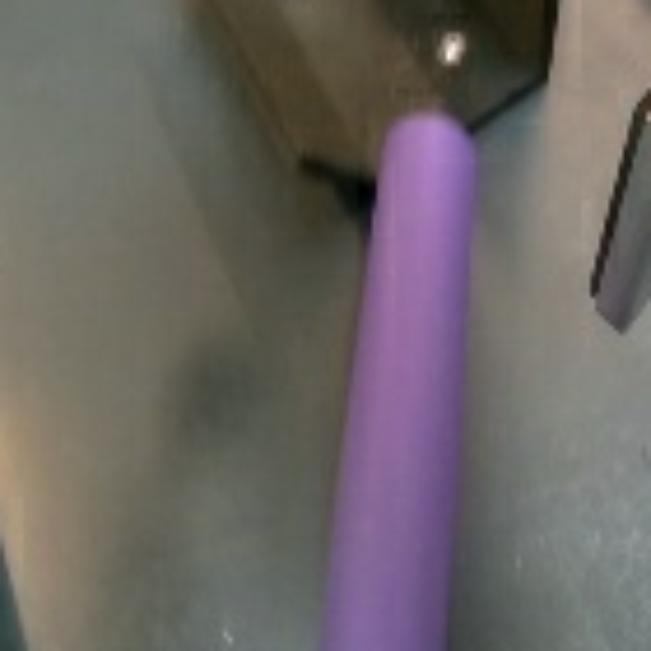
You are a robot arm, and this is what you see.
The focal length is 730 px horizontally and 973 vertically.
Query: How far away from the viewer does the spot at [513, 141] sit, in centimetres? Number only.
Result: 25.9
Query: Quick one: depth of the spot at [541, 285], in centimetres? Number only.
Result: 23.6
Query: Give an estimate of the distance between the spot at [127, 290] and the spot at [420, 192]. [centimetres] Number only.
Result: 10.5
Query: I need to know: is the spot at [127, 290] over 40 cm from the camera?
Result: No.
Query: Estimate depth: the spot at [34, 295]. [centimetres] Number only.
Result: 26.1
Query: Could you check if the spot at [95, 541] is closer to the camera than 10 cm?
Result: No.
